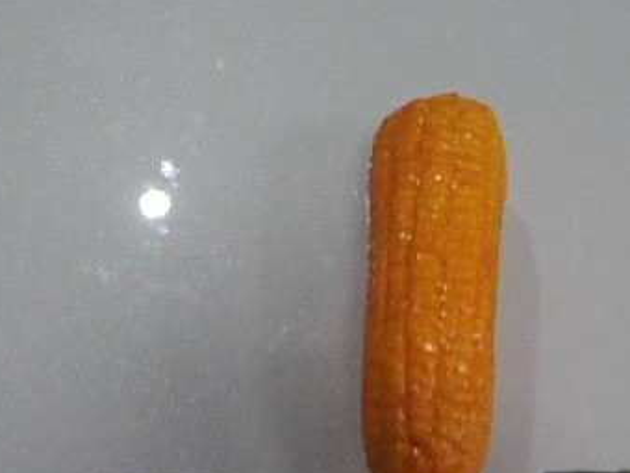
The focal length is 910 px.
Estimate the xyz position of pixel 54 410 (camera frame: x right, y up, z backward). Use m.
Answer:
(-0.084, -0.056, -0.296)

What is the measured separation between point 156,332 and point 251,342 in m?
0.032

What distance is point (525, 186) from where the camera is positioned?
32.3 centimetres

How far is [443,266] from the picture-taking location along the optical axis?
0.863 ft

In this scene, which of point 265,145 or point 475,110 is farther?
point 265,145

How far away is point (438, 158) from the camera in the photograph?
0.278m

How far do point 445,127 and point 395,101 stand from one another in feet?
0.206

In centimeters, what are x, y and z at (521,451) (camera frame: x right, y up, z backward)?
(6.5, -6.7, -27.9)

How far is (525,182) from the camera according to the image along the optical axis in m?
0.323

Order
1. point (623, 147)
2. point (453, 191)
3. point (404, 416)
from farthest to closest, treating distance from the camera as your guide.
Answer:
point (623, 147)
point (453, 191)
point (404, 416)

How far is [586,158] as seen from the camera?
1.070ft

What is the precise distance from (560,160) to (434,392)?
0.117 m

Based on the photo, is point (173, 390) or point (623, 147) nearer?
point (173, 390)

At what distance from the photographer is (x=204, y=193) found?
12.99 inches

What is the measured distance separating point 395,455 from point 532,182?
0.122 m

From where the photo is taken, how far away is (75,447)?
0.951 ft

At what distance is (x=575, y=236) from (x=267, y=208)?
108 millimetres

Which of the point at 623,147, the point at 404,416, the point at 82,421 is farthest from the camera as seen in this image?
the point at 623,147

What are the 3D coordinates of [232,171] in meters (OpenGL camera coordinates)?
(-0.030, 0.023, -0.333)

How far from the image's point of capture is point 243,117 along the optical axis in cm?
34.4

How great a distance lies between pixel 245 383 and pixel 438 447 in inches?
2.97

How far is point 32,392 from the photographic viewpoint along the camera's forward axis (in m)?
0.299

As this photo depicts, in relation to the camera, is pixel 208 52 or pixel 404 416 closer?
pixel 404 416
